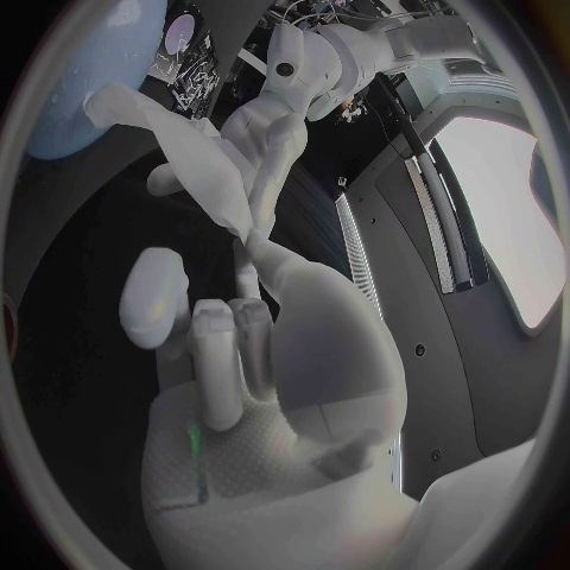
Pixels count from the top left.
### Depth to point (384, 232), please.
About 64.9 inches.

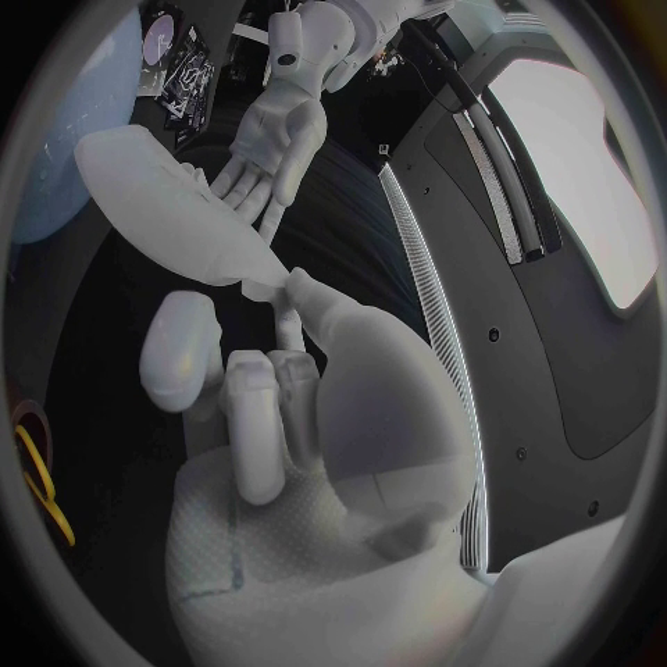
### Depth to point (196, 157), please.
About 29.5 inches.

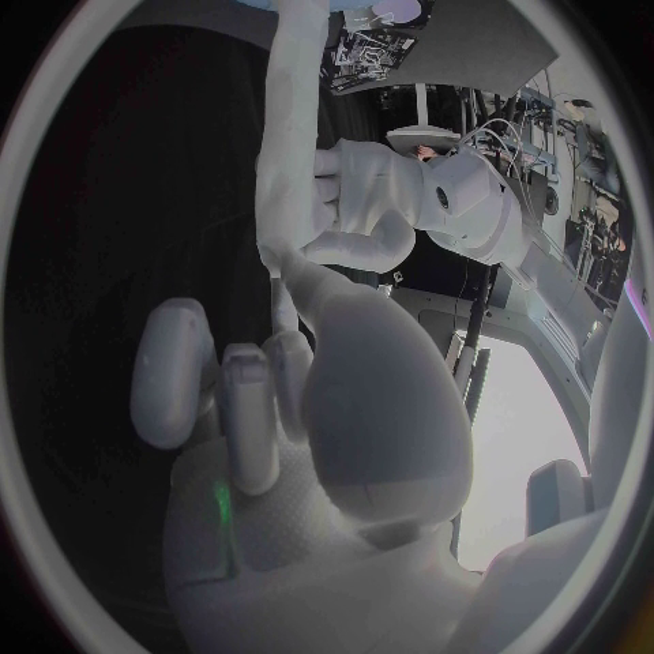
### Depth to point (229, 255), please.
About 23.6 inches.

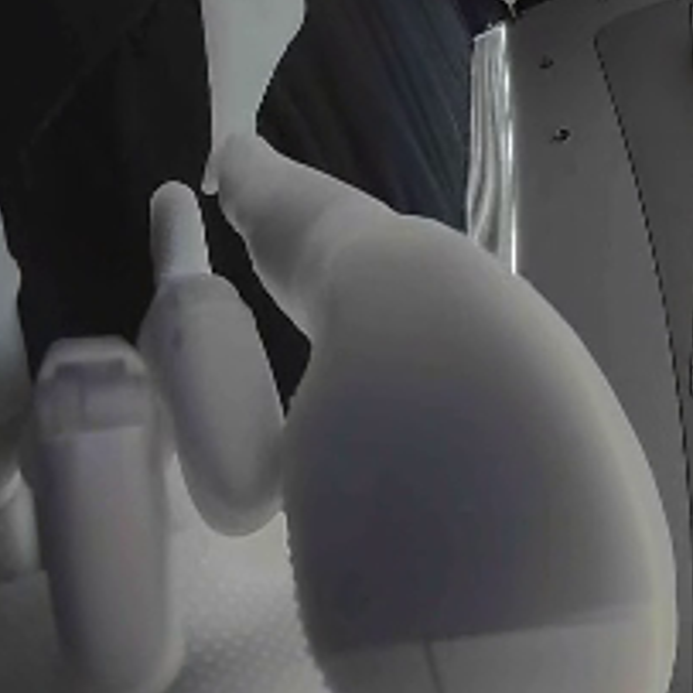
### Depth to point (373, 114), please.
About 48.6 inches.

